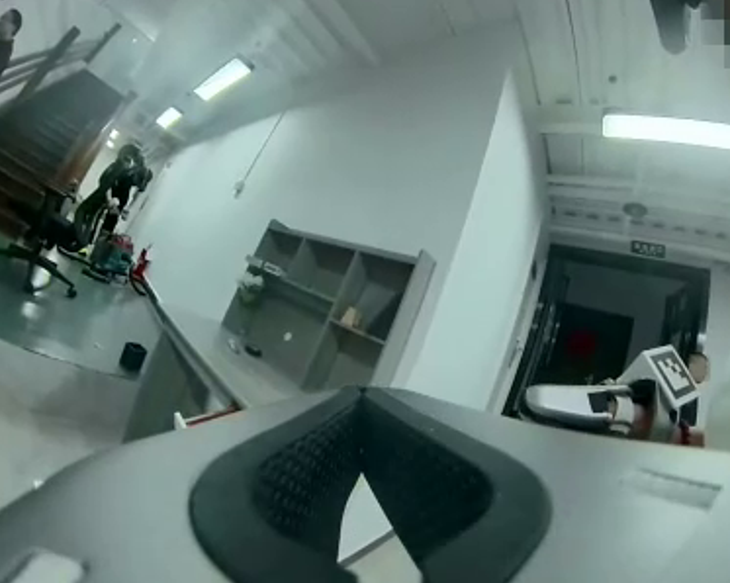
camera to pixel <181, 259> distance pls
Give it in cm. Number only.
247

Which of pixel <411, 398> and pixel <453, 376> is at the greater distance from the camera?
pixel <453, 376>

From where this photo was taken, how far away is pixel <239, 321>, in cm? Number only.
141

